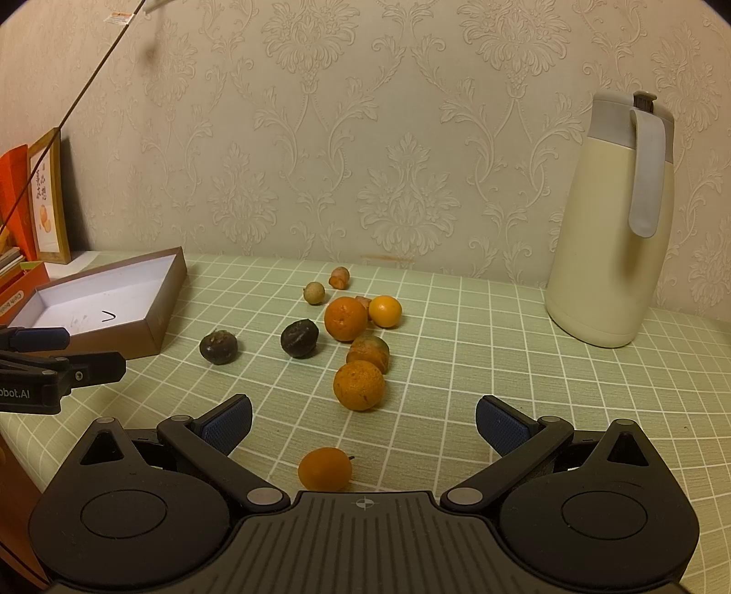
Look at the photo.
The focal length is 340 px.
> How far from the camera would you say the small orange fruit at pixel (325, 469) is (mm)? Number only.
199
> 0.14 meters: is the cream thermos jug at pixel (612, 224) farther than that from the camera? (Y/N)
Y
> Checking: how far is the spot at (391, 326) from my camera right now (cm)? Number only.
35.3
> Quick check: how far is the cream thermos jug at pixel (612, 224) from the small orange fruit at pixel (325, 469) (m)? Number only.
0.321
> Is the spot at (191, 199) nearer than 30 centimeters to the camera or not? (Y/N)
N
